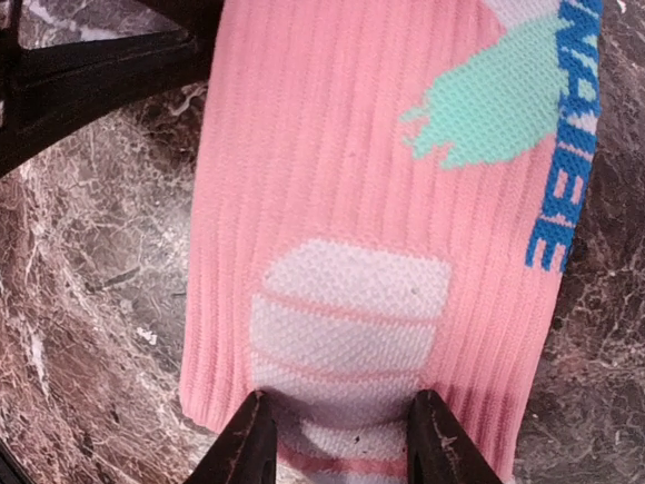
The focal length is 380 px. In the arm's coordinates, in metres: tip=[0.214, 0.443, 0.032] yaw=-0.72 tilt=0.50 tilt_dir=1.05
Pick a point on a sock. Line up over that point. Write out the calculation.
Sock: at (398, 147)
Where the gripper would land: (345, 399)
Offset right in the image ≈ 0.011 m
Offset up in the image ≈ 0.055 m
Image right, in the arm's axes = (cos(yaw), sin(yaw)) = (cos(-0.72), sin(-0.72)) = (0.752, -0.659)
Image up, in the arm's axes = (-sin(yaw), cos(yaw)) = (0.659, 0.752)
Move = offset right · image right + offset up · image up = 0.011 · (0.752, -0.659) + 0.055 · (0.659, 0.752) = (0.045, 0.034) m
New position = tip + move = (0.214, 0.443) + (0.045, 0.034) = (0.259, 0.477) m
Length of the move = √(0.045² + 0.034²) = 0.056 m
Lined up before moving (within 0.02 m)? 0.056 ≥ 0.02, so no
